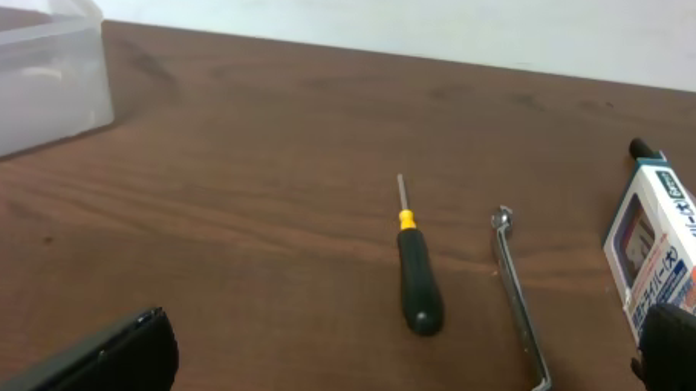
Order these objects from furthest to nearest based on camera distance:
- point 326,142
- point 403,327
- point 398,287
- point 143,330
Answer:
point 326,142 > point 398,287 > point 403,327 > point 143,330

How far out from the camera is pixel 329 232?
356 mm

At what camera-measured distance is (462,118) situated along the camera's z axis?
1.591 feet

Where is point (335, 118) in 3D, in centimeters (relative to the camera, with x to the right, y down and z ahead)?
(-1.1, -7.4, 47.6)

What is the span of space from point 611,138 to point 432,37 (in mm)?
240

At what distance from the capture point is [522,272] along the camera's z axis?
32.9 centimetres

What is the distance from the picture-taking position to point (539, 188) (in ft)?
1.32

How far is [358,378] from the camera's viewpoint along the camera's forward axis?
0.27 meters

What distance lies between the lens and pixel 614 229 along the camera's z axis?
32.8 cm

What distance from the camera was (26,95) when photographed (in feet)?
1.27

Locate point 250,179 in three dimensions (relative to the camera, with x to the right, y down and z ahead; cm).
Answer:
(-7.6, -1.3, 40.0)

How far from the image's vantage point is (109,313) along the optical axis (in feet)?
0.98

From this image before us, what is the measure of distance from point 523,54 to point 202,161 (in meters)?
0.39

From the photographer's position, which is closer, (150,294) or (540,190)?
(150,294)

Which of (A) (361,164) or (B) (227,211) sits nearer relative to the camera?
(B) (227,211)

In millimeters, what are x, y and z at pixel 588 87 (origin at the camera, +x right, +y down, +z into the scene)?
(284, -127, 553)

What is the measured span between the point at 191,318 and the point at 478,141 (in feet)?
0.94

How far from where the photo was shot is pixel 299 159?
423 millimetres

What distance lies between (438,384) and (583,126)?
0.34 m

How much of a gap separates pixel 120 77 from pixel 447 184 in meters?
0.35

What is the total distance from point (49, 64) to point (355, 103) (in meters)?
0.26

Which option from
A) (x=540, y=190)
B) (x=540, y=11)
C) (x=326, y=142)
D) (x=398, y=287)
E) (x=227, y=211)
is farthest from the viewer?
(x=540, y=11)
